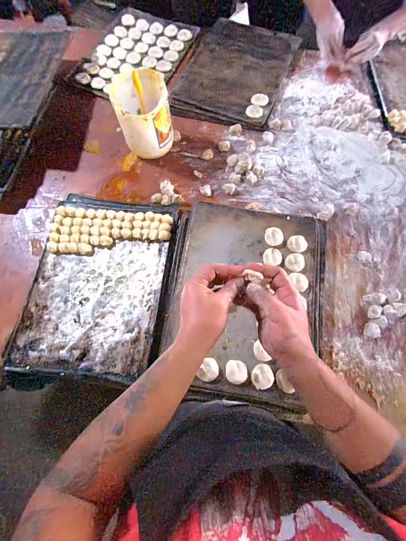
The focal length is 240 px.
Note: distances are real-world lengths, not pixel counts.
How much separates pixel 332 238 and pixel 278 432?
0.524 metres

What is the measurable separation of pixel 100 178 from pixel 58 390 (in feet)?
1.925

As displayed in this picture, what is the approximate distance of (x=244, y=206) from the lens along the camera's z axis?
696 millimetres

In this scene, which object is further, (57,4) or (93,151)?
(57,4)

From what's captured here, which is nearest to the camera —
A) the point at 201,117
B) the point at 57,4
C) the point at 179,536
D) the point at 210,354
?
the point at 179,536

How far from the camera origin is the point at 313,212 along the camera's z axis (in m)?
0.685

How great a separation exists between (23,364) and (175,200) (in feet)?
1.802

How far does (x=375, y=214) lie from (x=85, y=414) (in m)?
0.878

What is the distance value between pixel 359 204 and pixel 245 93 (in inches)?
20.19

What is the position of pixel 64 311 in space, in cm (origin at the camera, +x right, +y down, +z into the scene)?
(-35.1, 10.4, 61.7)

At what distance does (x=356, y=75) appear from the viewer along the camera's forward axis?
0.817 metres

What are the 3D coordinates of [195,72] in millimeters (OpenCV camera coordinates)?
(-24, -664, 820)

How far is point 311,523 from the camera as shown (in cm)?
20.7

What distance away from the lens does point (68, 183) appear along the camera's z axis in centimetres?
73.3

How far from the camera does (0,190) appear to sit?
27.08 inches

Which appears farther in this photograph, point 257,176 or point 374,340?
point 257,176

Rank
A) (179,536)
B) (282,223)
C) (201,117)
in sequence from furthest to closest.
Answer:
(201,117), (282,223), (179,536)

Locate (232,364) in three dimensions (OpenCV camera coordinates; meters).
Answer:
(0.065, 0.205, 0.533)

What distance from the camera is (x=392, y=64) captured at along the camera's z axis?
0.821 metres

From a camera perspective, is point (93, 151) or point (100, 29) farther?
point (100, 29)

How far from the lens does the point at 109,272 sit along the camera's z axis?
0.654 meters

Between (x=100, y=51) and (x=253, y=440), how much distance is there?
1.189 m

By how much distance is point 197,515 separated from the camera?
20.1 centimetres
